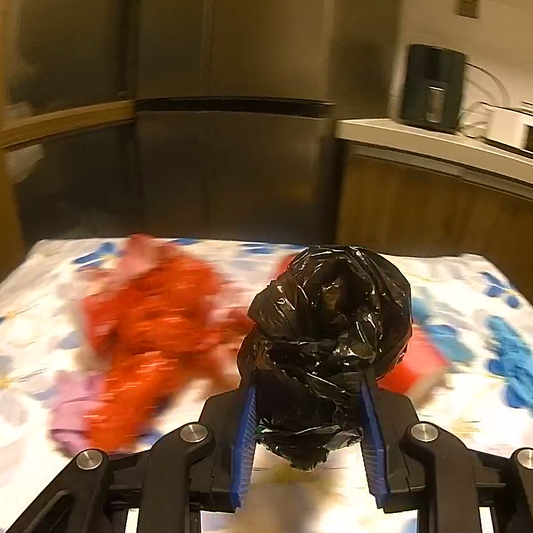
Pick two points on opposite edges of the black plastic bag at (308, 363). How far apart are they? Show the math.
True size ≈ 7.8 cm
Edges: (267, 446), (367, 250)
Size in pixels = √((367 - 267)² + (446 - 250)²) = 220 px
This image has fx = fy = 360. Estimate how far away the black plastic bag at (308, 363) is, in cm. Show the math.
Depth = focal length × true size / size in pixels = 360 × 7.8 / 220 = 12.8 cm
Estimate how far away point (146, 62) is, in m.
0.914
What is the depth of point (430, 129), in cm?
103.2
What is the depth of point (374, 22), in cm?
88.9
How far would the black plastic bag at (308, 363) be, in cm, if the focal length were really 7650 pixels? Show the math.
Depth = focal length × true size / size in pixels = 7650 × 7.8 / 220 = 271.2 cm
